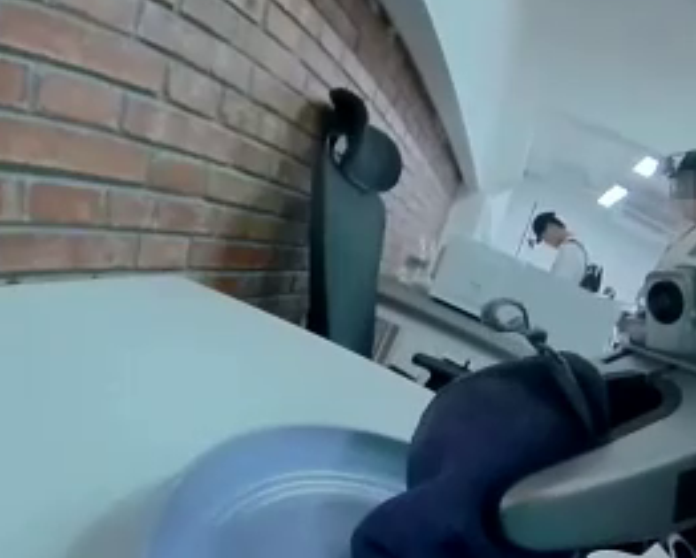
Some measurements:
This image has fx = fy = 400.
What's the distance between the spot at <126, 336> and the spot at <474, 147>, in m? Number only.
2.078
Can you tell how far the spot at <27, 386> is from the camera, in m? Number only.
0.192
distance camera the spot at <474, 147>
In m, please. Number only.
2.119
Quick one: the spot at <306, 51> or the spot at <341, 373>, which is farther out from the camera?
spot at <306, 51>
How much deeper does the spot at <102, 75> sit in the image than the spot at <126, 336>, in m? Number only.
0.079
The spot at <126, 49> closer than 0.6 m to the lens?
Yes
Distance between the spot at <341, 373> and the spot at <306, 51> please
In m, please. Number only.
0.653
